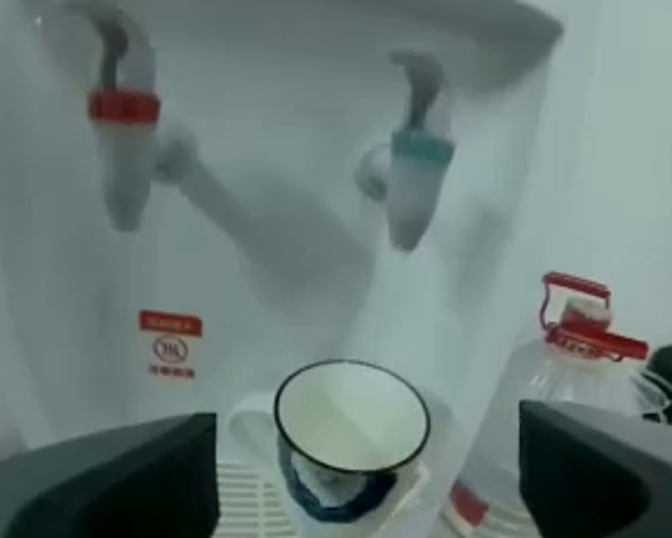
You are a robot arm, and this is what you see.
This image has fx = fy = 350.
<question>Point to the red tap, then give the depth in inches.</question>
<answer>(121, 120), 4 inches</answer>
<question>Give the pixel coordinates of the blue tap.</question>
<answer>(417, 142)</answer>
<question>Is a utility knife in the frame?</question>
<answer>no</answer>
